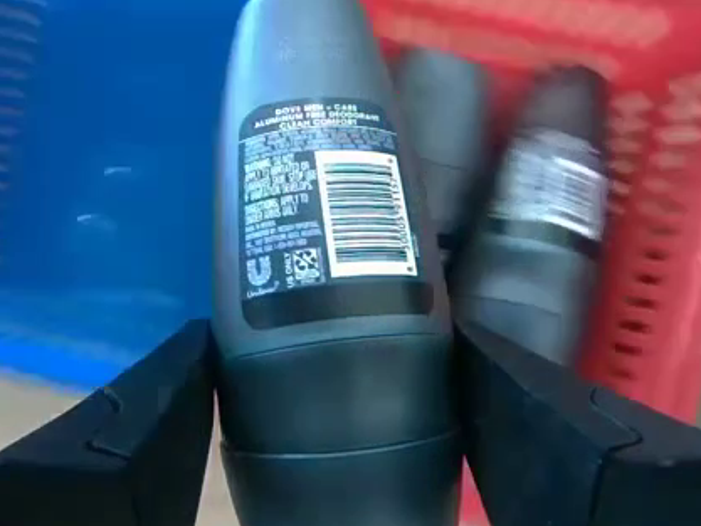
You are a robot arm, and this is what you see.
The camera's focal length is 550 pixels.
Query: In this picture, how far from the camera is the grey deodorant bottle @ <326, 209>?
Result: 0.088 m
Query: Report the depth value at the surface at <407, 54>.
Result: 0.163 m
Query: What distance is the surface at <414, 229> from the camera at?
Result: 0.093 m
